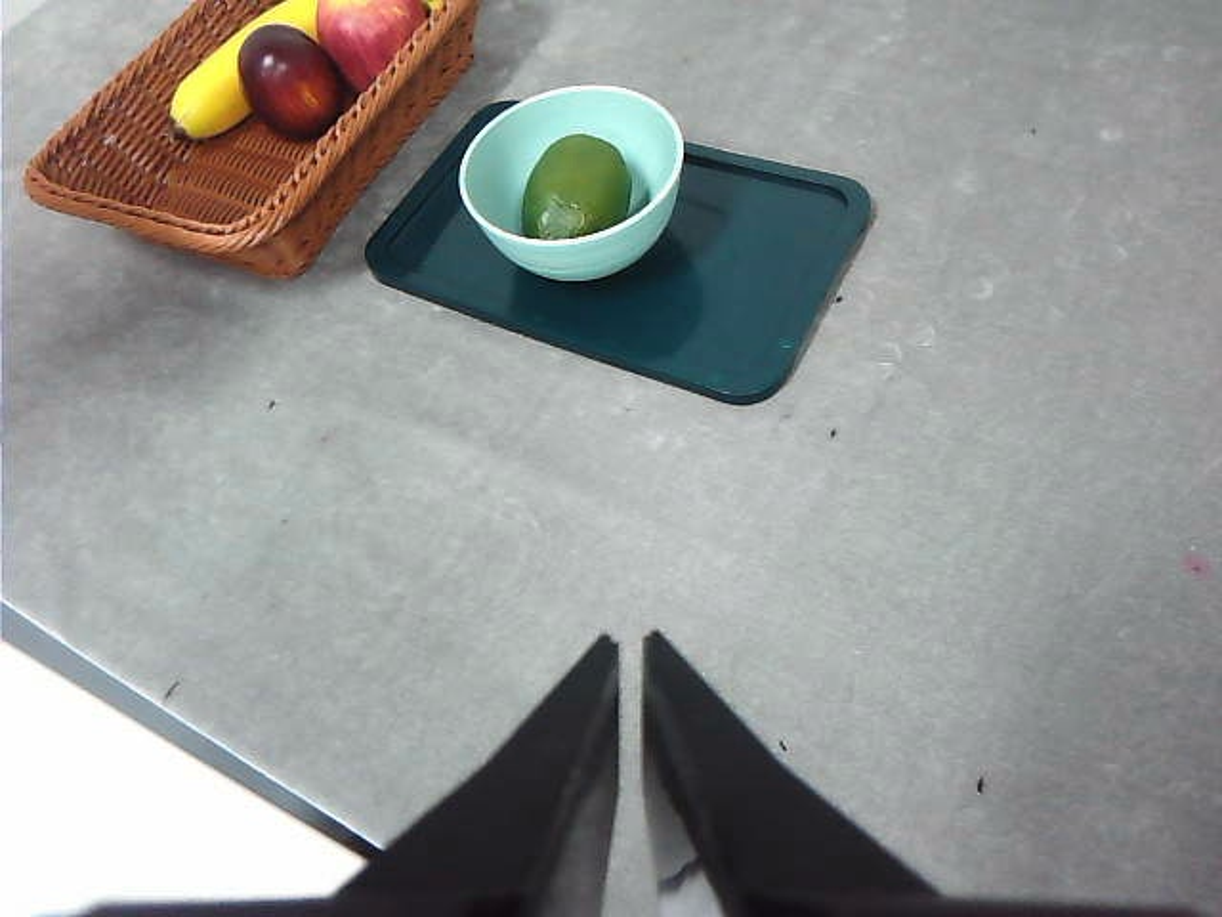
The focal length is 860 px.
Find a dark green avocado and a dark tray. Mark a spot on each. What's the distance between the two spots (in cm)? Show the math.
Dark green avocado: pixel (575, 186), depth ≈ 46.1 cm
Dark tray: pixel (745, 287), depth ≈ 47.3 cm
Gap across the image ≈ 10.6 cm
Depth gap = 47.3 - 46.1 = 1.2 cm
Straight-line distance = √(gap across the image² + depth gap²) = √(10.6² + 1.2²) = 10.7 cm
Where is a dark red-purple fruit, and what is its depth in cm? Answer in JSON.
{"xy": [293, 79], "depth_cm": 53.3}
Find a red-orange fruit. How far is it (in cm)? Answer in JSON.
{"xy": [367, 31], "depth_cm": 53.8}
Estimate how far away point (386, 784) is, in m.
0.361
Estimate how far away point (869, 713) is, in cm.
35.1
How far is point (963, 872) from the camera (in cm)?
31.7
